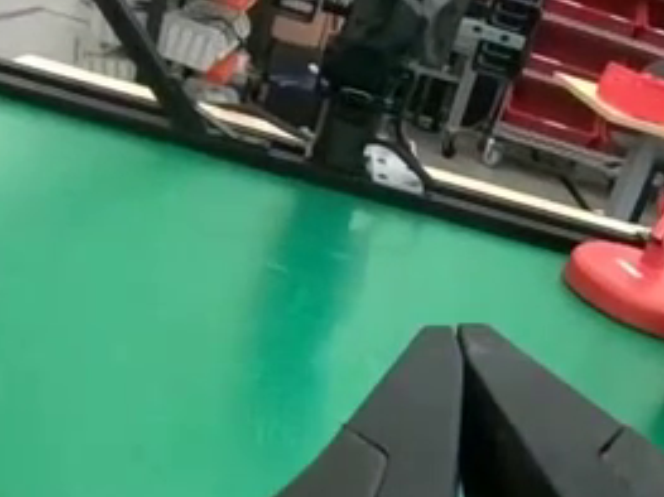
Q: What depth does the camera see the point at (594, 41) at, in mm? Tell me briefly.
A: Depth: 4863 millimetres.
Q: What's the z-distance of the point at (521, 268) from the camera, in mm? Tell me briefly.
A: That's 705 millimetres.
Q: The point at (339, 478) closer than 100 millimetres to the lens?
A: Yes
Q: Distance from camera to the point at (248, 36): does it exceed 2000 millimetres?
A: Yes
